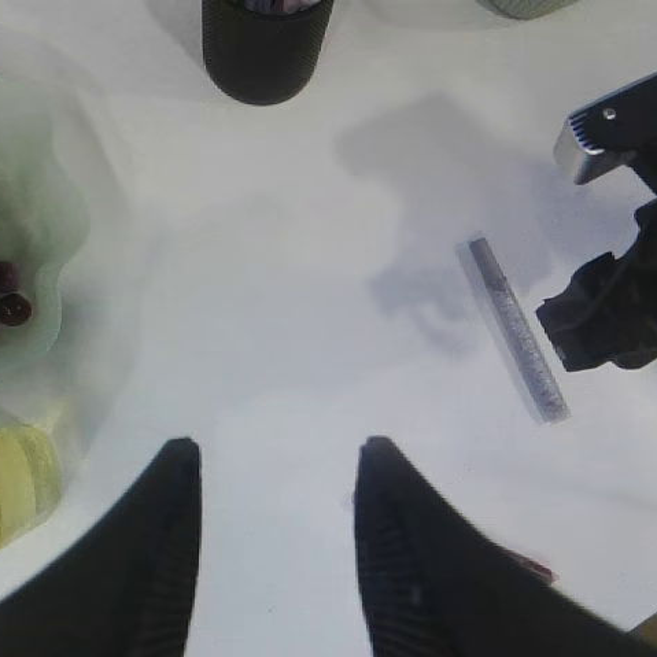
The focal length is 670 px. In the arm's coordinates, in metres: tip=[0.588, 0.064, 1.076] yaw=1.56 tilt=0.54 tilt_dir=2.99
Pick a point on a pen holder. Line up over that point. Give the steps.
Pen holder: at (261, 55)
Going straight down, the gripper lands at: (229, 436)
Gap right in the image ≈ 0.013 m
Gap up in the image ≈ 0.226 m
Image right, in the arm's axes = (cos(yaw), sin(yaw)) = (cos(1.56), sin(1.56)) = (0.011, 1.000)
Image up, in the arm's axes = (-sin(yaw), cos(yaw)) = (-1.000, 0.011)
Move = gap right × image right + gap up × image up = 0.013 × (0.011, 1.000) + 0.226 × (-1.000, 0.011) = (-0.226, 0.015) m
Goal = tip + move = (0.588, 0.064) + (-0.226, 0.015) = (0.362, 0.079) m
Distance to move = √((-0.226)² + 0.015²) = 0.226 m
Lined up before moving (within 0.02 m)? 0.226 ≥ 0.02, so no
